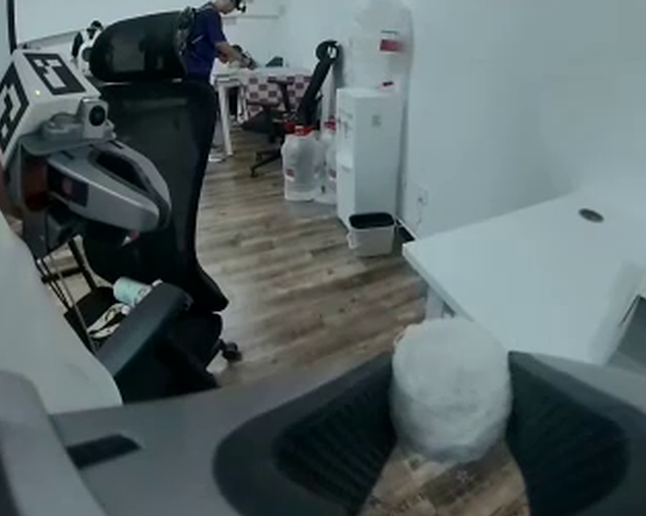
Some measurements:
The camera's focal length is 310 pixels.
### I need the actual distance from the spot at <432, 67> to the spot at <256, 197>, not the on-screen one. Use metres.
1.57

### I need the actual distance from the spot at <386, 213> to the spot at <498, 147>, not the on-screen one. Use metres.
0.85

### I need the actual distance from the spot at <413, 300> to the spot at <415, 201>, not the on-screen one. Use metres.
0.52

### the depth at the spot at <386, 213>? Use metres.
1.72

### Find the distance between the spot at <432, 67> and the camera. Use metres.
1.14

### Ranking the spot at <256, 197> and the spot at <498, 147> by distance from the camera, which comes out farther?
spot at <256, 197>

### What depth would a depth sensor at the camera report for the spot at <415, 201>? Use metres.
1.57

